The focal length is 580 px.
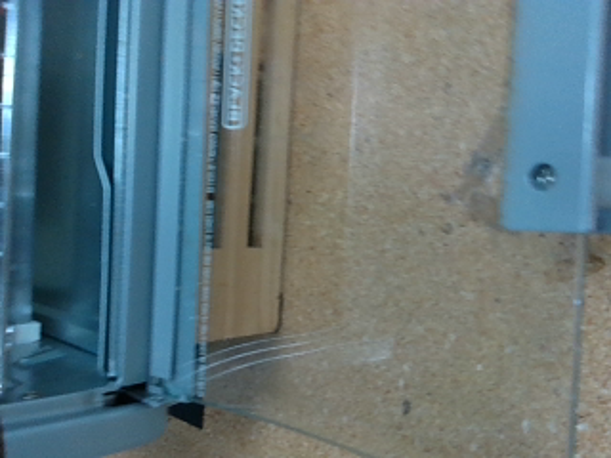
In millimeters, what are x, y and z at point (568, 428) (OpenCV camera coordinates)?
(86, 68, 199)

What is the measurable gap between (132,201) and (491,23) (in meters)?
0.161

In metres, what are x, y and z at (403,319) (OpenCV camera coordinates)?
(0.038, 0.039, 0.248)

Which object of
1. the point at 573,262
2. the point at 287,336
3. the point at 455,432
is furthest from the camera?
the point at 287,336

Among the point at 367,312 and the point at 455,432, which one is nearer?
the point at 455,432

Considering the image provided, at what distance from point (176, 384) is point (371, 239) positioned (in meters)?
0.104

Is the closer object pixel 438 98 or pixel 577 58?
pixel 577 58

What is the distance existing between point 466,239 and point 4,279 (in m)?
0.175

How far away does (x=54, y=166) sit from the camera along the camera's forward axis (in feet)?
1.055

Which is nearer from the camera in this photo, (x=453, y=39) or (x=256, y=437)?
(x=453, y=39)

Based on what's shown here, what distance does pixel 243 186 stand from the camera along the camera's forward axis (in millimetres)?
279

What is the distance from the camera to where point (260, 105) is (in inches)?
11.32

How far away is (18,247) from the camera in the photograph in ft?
1.053

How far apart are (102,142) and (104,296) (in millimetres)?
67

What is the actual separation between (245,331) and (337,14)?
0.160m

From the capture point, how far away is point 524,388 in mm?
211

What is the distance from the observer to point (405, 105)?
0.251m

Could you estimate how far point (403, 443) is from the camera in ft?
0.811

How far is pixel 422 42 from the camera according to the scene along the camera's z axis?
246 millimetres

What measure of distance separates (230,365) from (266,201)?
4.04 inches

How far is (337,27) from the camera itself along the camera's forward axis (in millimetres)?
280

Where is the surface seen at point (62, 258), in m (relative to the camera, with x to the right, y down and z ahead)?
(-0.140, 0.017, 0.324)

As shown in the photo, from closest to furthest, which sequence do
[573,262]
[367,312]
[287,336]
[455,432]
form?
[573,262]
[455,432]
[367,312]
[287,336]
